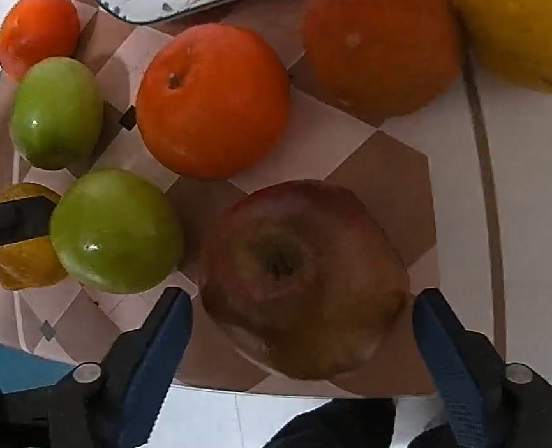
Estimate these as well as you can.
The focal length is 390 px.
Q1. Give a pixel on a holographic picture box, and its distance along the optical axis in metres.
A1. not in view

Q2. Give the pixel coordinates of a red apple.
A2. x=304, y=279

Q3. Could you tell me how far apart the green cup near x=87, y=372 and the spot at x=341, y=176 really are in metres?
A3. green cup not found

